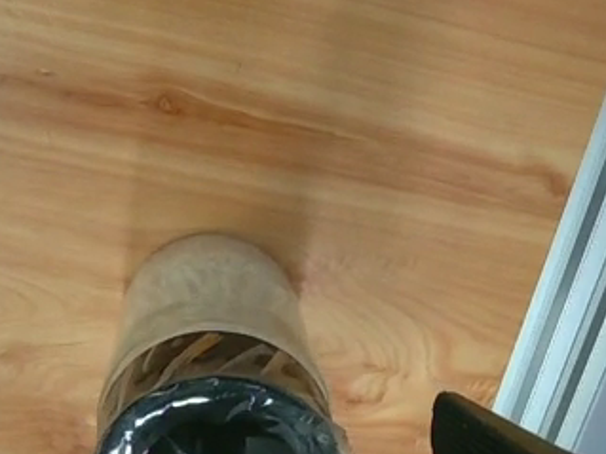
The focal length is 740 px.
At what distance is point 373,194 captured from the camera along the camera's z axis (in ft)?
0.881

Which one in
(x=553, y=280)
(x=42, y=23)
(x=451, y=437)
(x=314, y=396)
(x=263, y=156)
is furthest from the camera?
(x=553, y=280)

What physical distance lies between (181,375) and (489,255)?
153mm

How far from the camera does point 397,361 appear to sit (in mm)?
289

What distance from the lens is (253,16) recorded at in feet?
0.807

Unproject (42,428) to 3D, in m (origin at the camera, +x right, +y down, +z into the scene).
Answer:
(-0.103, 0.079, 0.276)

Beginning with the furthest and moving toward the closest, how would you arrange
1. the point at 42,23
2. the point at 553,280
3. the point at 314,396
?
the point at 553,280 > the point at 42,23 > the point at 314,396

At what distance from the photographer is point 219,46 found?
0.247 m

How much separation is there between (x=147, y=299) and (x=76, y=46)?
0.284 ft

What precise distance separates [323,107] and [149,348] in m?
0.113

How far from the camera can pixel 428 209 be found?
0.895 ft

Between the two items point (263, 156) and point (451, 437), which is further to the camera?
point (263, 156)

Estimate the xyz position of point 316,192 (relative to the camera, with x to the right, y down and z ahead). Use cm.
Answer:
(0.4, -1.2, 26.5)

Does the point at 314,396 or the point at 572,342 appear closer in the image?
the point at 314,396

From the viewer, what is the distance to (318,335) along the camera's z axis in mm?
280

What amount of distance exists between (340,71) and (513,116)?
6.3 cm

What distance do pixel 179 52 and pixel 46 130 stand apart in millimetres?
52

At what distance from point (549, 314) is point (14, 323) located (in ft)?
0.730

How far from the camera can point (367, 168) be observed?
26.6 cm

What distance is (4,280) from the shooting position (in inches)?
10.15

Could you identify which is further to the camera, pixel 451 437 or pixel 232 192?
pixel 232 192

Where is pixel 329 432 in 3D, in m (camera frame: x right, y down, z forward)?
(0.006, 0.047, 0.168)

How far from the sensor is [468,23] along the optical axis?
10.11 inches
